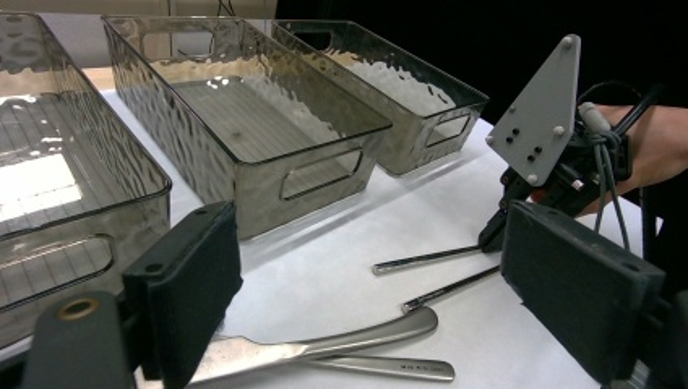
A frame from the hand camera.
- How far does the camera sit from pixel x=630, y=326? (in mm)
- Close to 63 mm.
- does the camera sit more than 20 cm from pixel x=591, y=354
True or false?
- False.
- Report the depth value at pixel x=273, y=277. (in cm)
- Looks like 25.2 cm.
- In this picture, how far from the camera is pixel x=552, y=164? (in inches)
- It's roughly 9.7 in from the lens.
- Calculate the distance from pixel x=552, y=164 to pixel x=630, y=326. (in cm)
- I get 21.1 cm.
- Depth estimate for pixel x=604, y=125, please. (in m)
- Depth: 0.249 m.
